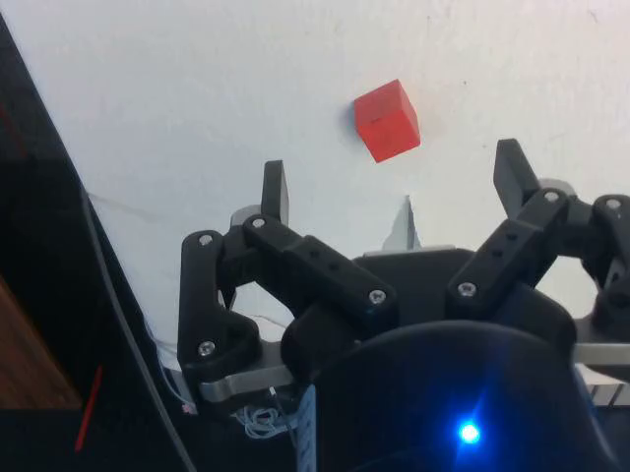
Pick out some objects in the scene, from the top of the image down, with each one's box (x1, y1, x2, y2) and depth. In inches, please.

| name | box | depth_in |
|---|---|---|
| red cube | [354, 80, 420, 162] | 22.0 |
| brown wooden board | [0, 277, 82, 409] | 44.7 |
| coiled white cable | [231, 406, 297, 440] | 43.0 |

